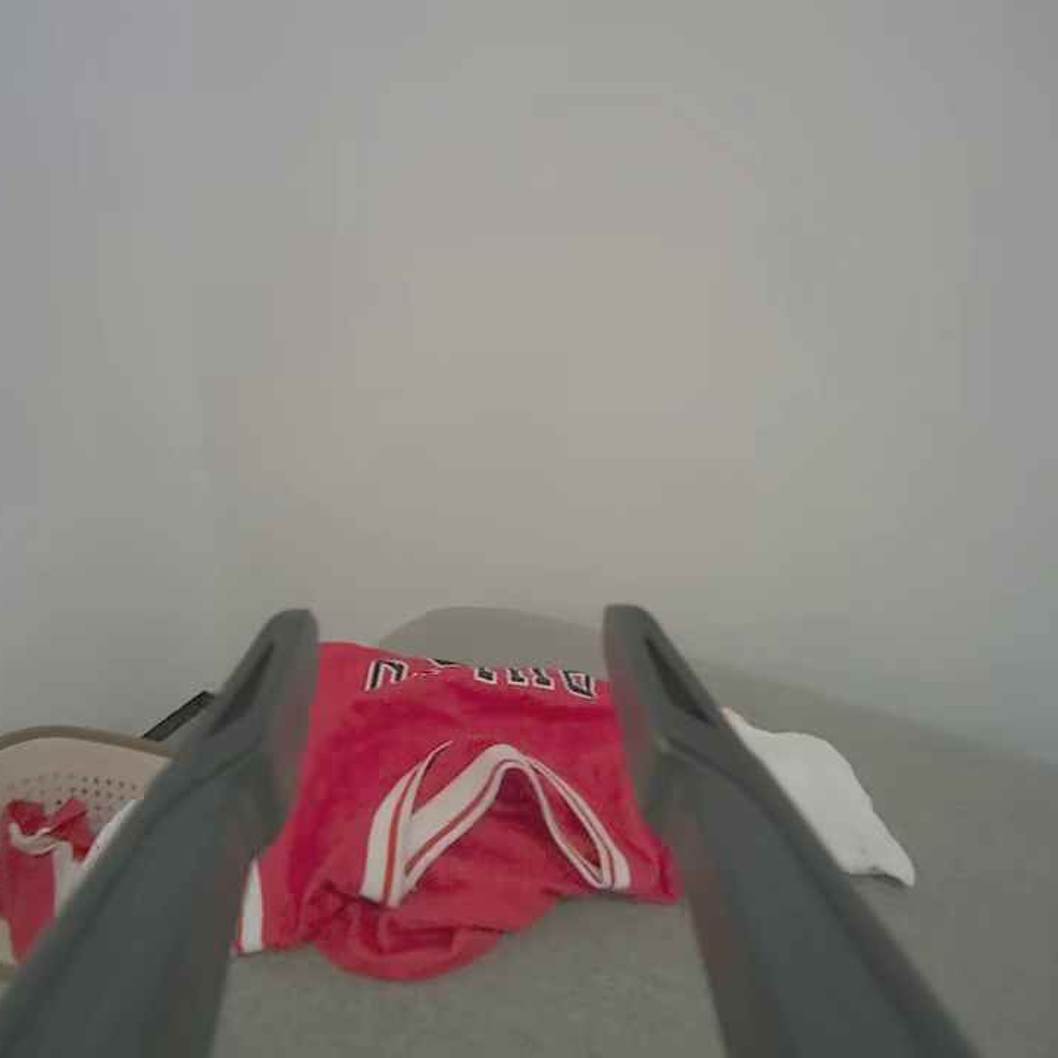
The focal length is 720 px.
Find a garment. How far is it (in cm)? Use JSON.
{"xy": [463, 813], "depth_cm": 31.6}
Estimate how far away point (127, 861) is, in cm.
6.3
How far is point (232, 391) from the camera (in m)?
0.713
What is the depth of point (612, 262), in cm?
56.1
